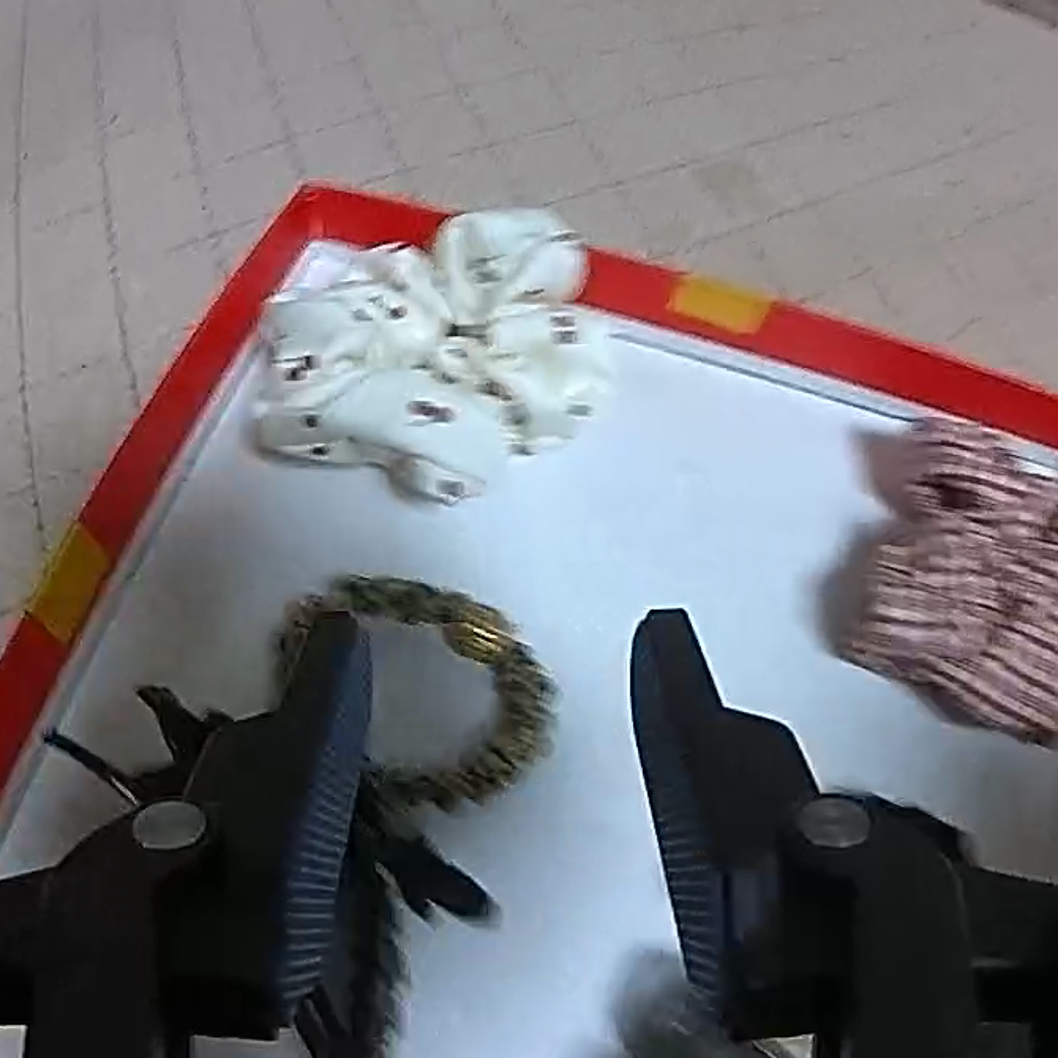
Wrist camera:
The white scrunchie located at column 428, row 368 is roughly 86 millimeters across.
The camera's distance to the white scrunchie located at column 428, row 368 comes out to 232 millimeters.
